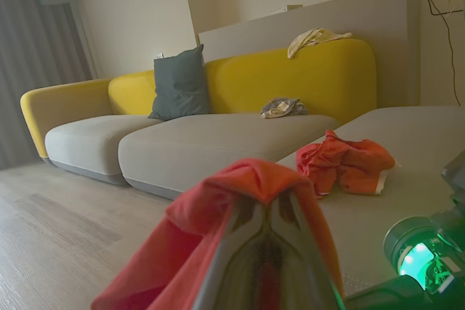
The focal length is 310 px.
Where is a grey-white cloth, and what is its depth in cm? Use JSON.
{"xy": [285, 106], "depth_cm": 139.7}
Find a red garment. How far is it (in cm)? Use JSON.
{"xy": [352, 160], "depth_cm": 60.5}
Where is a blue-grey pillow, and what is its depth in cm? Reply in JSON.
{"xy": [180, 77], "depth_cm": 189.9}
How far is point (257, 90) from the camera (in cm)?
168.9
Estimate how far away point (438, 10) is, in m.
1.543
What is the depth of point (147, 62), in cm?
274.6
